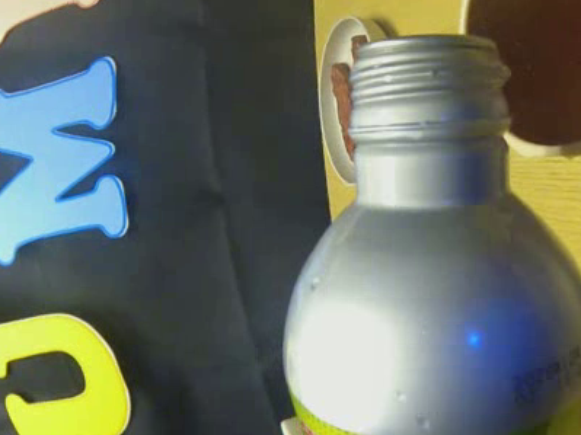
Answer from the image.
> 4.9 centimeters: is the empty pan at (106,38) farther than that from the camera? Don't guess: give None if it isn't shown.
None
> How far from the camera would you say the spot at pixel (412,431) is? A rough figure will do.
Around 7 centimeters.
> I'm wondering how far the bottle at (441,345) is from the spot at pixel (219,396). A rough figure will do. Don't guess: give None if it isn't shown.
Around 79 centimeters.
